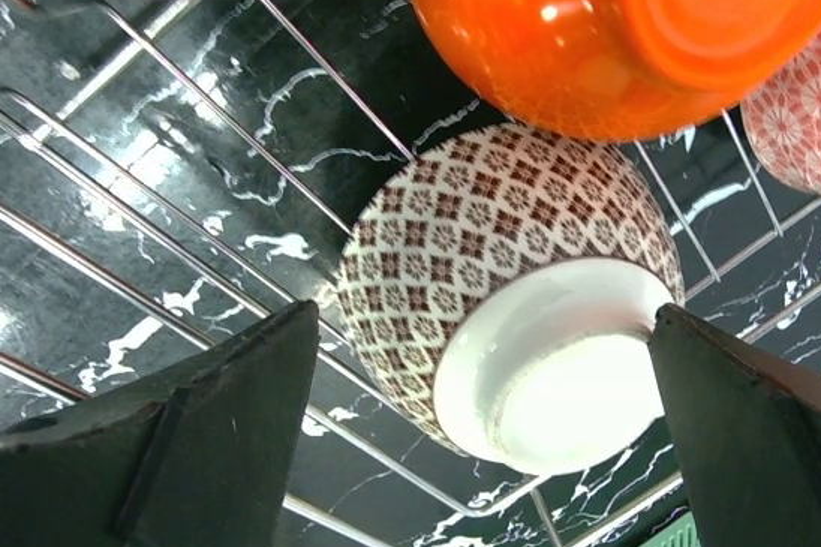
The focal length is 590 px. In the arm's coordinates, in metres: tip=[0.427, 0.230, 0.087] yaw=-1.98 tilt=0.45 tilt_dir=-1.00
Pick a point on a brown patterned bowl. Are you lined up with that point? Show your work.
Brown patterned bowl: at (511, 266)
Spot straight below the gripper: (478, 315)
Offset right in the image ≈ 0.010 m
Offset up in the image ≈ 0.011 m
Image right, in the arm's axes = (cos(yaw), sin(yaw)) = (cos(-1.98), sin(-1.98)) = (-0.398, -0.917)
Image up, in the arm's axes = (-sin(yaw), cos(yaw)) = (0.917, -0.398)
Move = offset right × image right + offset up × image up = 0.010 × (-0.398, -0.917) + 0.011 × (0.917, -0.398) = (0.006, -0.014) m
Goal = tip + move = (0.427, 0.230) + (0.006, -0.014) = (0.433, 0.216) m
Length of the move = √(0.006² + (-0.014)²) = 0.015 m
Lined up (within 0.02 m)? 0.015 < 0.02, so yes
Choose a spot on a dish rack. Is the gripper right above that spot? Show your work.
Dish rack: at (15, 367)
Spot straight below the gripper: (478, 315)
Offset right in the image ≈ -0.150 m
Offset up in the image ≈ -0.049 m
Image right, in the arm's axes = (cos(yaw), sin(yaw)) = (cos(-1.98), sin(-1.98)) = (-0.398, -0.917)
Image up, in the arm's axes = (-sin(yaw), cos(yaw)) = (0.917, -0.398)
Move = offset right × image right + offset up × image up = -0.150 × (-0.398, -0.917) + (-0.049) × (0.917, -0.398) = (0.015, 0.157) m
Goal = tip + move = (0.427, 0.230) + (0.015, 0.157) = (0.442, 0.387) m
Length of the move = √(0.015² + 0.157²) = 0.158 m
Lined up (within 0.02 m)? 0.158 ≥ 0.02, so no
